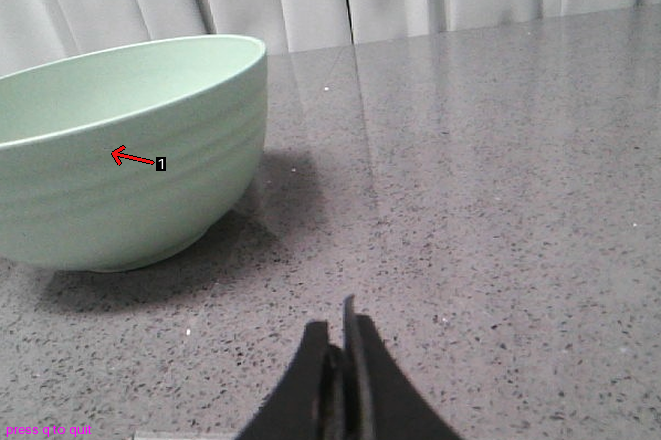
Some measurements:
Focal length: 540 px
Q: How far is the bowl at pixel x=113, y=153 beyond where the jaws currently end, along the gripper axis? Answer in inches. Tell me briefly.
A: It's 4.7 inches.
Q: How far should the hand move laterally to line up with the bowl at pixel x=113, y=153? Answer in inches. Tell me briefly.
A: About 3.7 inches to the left, I think.
